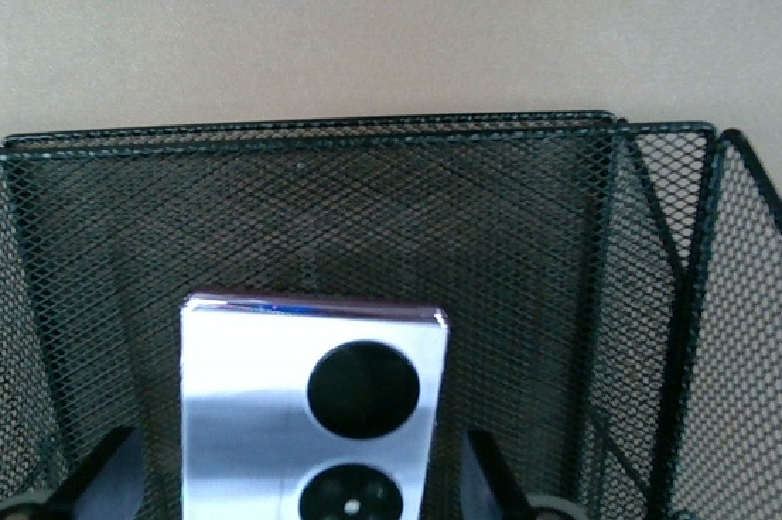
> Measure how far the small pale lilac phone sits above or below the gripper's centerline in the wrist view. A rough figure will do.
up by 9 mm
